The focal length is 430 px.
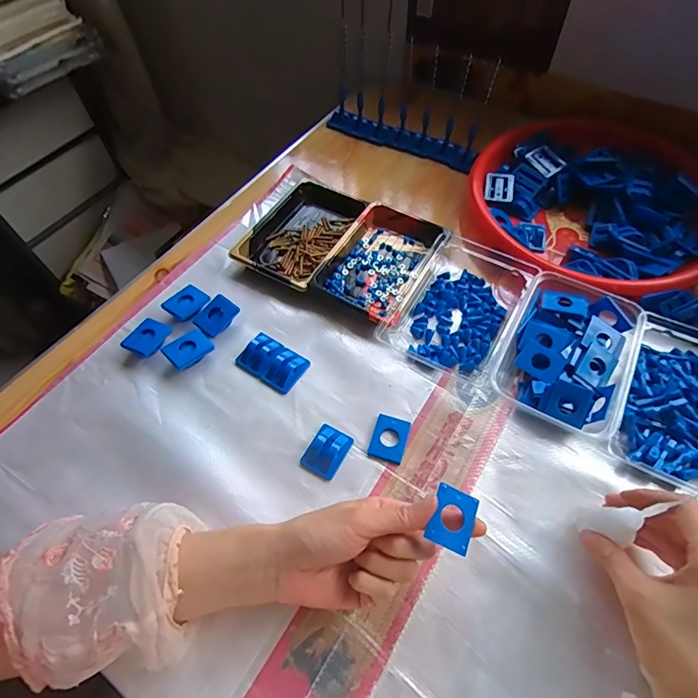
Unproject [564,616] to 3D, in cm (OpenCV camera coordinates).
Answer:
(16.3, 20.2, 32.6)

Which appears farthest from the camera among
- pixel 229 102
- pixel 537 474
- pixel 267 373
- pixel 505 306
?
pixel 229 102

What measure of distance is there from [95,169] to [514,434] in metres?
1.228

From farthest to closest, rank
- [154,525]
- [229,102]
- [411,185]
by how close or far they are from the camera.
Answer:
[229,102] → [411,185] → [154,525]

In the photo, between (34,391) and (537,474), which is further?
(34,391)

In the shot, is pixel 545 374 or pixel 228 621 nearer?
pixel 228 621

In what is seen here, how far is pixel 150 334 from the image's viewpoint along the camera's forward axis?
1.508 ft

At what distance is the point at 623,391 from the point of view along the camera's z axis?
399 millimetres

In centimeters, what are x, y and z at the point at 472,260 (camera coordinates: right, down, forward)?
(15.1, -10.8, 52.6)

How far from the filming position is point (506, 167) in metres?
0.585

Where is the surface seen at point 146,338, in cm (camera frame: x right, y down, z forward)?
(-21.5, -1.1, 45.7)

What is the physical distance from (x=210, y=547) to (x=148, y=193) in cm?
109.0

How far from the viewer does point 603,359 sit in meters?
0.427

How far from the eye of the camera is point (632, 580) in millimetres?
291

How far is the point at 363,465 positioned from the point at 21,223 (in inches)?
45.72

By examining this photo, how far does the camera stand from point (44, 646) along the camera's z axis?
27.0cm

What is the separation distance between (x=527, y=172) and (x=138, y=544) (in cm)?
60.0

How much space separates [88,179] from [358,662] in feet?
4.181

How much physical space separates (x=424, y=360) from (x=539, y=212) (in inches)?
11.03

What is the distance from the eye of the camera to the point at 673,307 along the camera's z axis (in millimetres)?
464

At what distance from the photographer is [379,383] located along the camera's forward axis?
43.9 cm

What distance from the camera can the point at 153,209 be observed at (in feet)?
3.863

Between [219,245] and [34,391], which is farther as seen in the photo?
[219,245]
